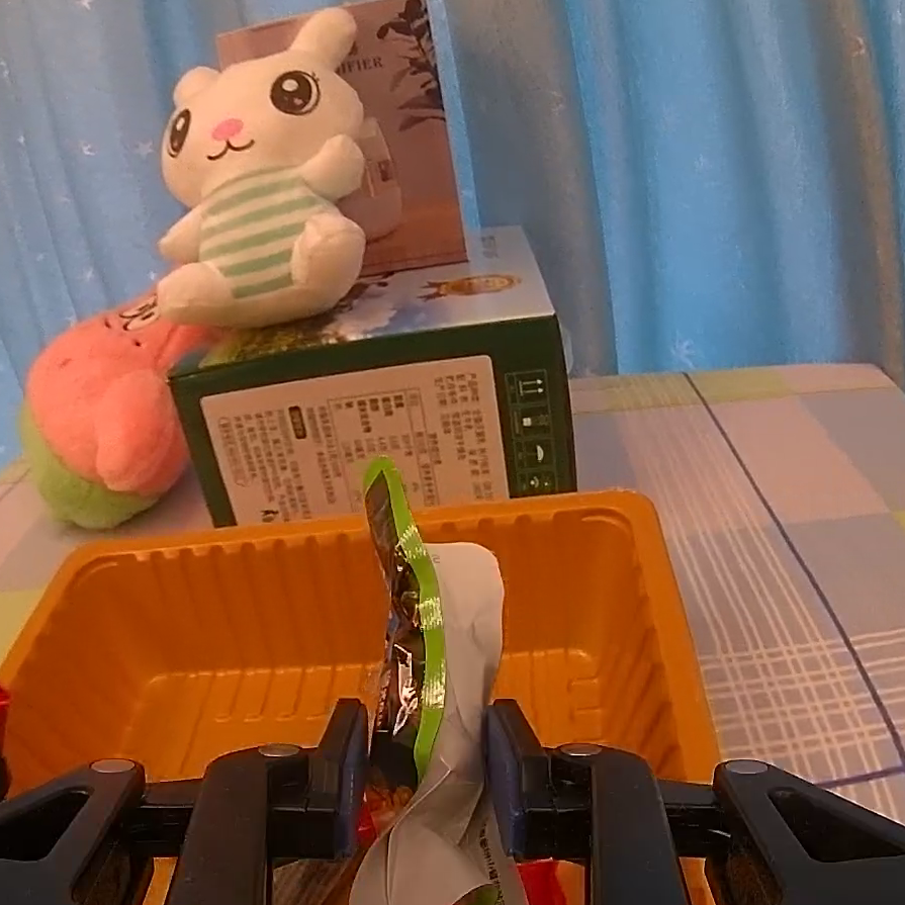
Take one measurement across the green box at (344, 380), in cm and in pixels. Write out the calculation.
True size ≈ 20.1 cm
Opposite edges: (175, 400), (563, 356)
Size in the image = √((563 − 175)² + (400 − 356)²) = 390 px
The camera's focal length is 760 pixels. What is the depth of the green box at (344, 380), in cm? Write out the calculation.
Distance = focal length × true size / size in the image = 760 × 20.1 / 390 = 39.2 cm
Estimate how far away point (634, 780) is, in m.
0.086
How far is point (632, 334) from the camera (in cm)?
66.3
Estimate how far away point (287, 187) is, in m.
0.359
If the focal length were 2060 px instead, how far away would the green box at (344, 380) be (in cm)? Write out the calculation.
Distance = focal length × true size / size in the image = 2060 × 20.1 / 390 = 106.2 cm
